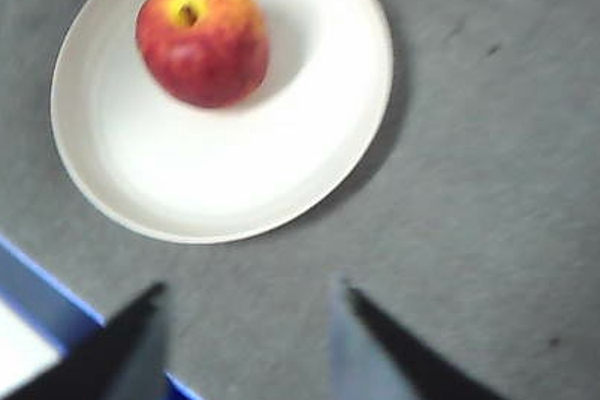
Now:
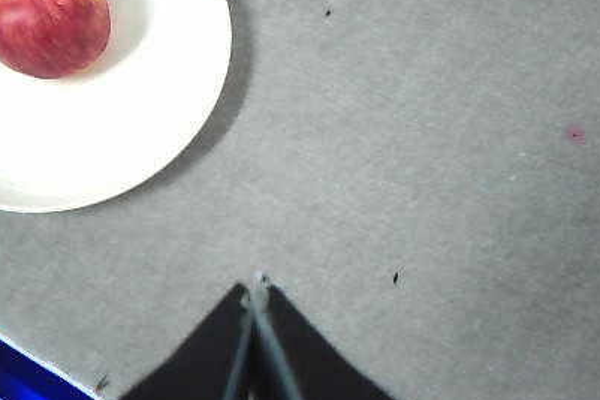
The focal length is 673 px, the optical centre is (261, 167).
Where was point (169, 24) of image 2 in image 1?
[325, 58]
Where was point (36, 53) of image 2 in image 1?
[200, 86]
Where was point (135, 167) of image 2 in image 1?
[284, 202]
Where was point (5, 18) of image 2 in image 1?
[174, 53]
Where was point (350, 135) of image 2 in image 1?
[511, 183]
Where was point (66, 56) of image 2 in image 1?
[227, 89]
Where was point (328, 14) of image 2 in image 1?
[493, 51]
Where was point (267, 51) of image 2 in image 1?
[424, 89]
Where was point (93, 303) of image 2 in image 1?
[237, 334]
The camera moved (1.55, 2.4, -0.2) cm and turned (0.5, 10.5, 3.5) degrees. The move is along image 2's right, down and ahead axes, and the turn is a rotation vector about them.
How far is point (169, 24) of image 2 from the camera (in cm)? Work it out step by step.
In image 1: (325, 58)
Lens distortion: small
Without the rotation = (325, 58) rotated by (-0.5, -10.5, -3.5) degrees = (195, 64)
Shift in y = 64 - 24 = 40 px
Pixels from centre = 64 - 167 = -103 px
Depth = (focal length * move down - pixels from centre * move ahead) / shift = (673 * 2.4 - (-103) * (-0.2)) / 40 = (1615.2 - 20.6) / 40 = 1594.6 / 40 = 39.9 cm
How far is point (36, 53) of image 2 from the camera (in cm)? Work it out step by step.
In image 1: (200, 86)
Lens distortion: small
Without the rotation = (200, 86) rotated by (-0.5, -10.5, -3.5) degrees = (67, 97)
Shift in y = 97 - 53 = 44 px
Pixels from centre = 97 - 167 = -70 px
Depth = (focal length * move down - pixels from centre * move ahead) / shift = (673 * 2.4 - (-70) * (-0.2)) / 44 = (1615.2 - 14) / 44 = 1601.2 / 44 = 36.4 cm
